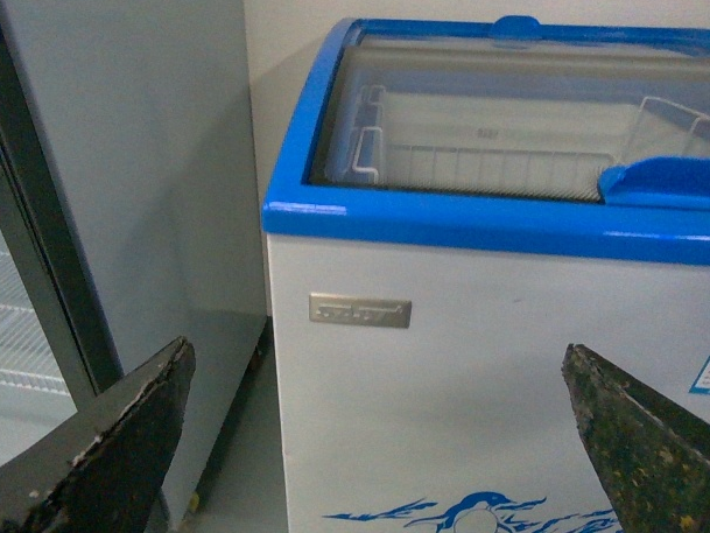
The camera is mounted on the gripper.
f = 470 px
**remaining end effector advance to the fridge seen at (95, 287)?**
Approximately 302 millimeters.

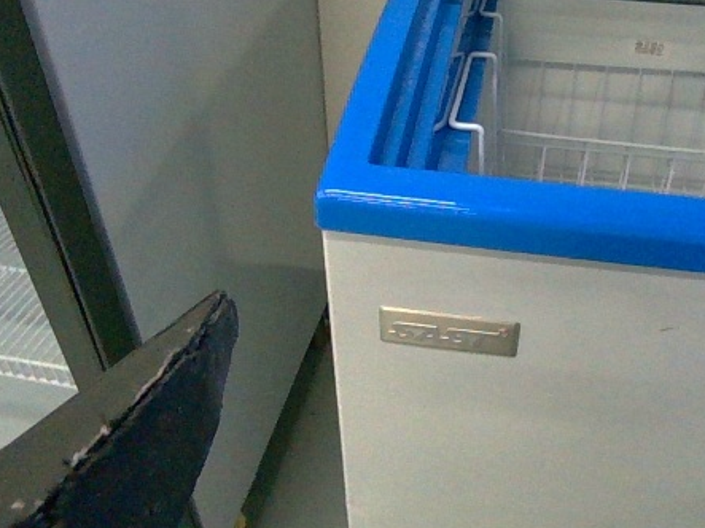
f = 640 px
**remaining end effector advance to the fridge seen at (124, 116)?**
Approximately 353 millimeters.

